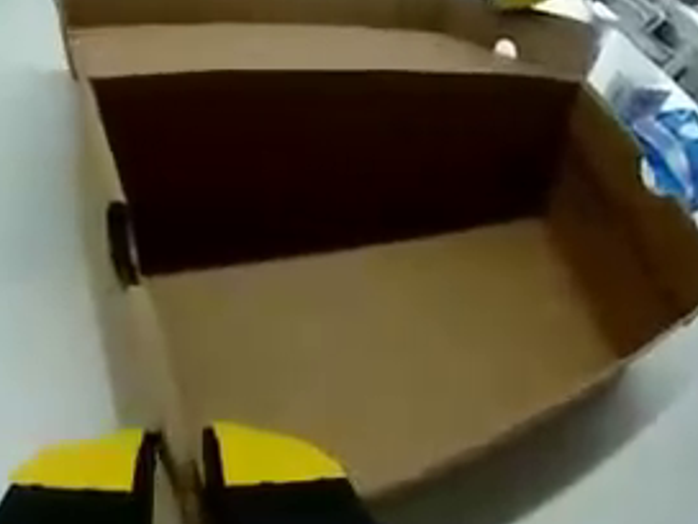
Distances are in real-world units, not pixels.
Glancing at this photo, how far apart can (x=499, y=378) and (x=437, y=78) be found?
143 mm

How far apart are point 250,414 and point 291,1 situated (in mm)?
268

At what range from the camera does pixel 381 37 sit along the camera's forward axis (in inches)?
13.86

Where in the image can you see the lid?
(291, 19)

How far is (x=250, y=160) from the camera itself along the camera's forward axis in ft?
0.73

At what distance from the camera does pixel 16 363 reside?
0.595ft

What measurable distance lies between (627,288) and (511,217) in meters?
0.09

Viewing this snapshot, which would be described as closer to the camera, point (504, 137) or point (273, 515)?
point (273, 515)

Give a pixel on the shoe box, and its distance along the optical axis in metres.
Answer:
[368, 245], 0.281 metres

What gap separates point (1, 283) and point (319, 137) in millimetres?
154

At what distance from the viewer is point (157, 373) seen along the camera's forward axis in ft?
0.38

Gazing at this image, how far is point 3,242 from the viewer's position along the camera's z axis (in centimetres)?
21.0

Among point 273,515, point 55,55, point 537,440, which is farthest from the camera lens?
point 55,55

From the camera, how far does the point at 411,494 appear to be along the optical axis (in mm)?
212

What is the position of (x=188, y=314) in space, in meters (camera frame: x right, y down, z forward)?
(-0.066, 0.023, 0.221)

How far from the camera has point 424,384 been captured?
240 millimetres

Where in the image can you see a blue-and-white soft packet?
(671, 147)

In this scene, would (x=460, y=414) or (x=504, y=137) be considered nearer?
(x=460, y=414)

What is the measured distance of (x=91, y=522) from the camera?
0.07 metres

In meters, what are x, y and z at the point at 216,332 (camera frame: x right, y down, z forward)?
(-0.054, 0.030, 0.221)
